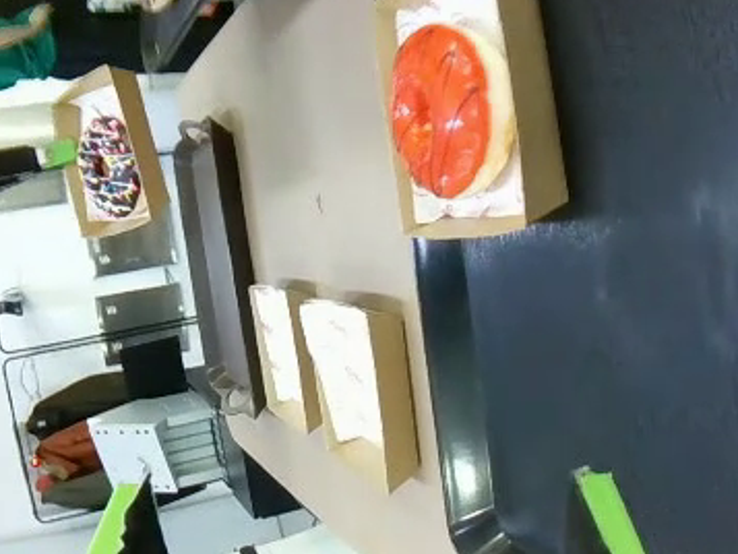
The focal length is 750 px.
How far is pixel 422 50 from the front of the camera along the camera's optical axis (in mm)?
392

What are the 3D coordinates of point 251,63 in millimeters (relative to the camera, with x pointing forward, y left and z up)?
(793, 128, 234)

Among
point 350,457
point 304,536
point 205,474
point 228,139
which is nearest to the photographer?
point 350,457

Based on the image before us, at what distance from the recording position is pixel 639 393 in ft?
1.085

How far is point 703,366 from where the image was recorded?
0.291 m

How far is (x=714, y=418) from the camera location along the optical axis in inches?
11.38

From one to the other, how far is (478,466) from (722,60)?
0.295 meters

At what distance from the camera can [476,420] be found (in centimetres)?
46.0

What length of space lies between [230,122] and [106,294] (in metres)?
3.594

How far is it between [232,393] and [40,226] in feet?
11.127

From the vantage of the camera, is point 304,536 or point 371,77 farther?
point 304,536

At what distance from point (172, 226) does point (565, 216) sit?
4225 mm

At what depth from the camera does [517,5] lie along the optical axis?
33.0 cm

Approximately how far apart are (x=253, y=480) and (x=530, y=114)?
5.406 ft

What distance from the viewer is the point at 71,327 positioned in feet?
13.310

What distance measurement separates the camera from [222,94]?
918 mm

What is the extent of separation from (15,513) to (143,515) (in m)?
4.494

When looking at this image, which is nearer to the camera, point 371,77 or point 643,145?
point 643,145

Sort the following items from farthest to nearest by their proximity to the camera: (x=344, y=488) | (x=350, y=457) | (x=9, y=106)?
(x=9, y=106) → (x=344, y=488) → (x=350, y=457)

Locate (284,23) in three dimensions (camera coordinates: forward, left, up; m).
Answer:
(0.680, 0.079, 0.239)

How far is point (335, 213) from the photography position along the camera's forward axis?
0.639 m

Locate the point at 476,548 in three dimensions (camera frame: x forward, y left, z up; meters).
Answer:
(0.459, -0.070, -0.175)

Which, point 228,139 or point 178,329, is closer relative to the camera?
point 228,139
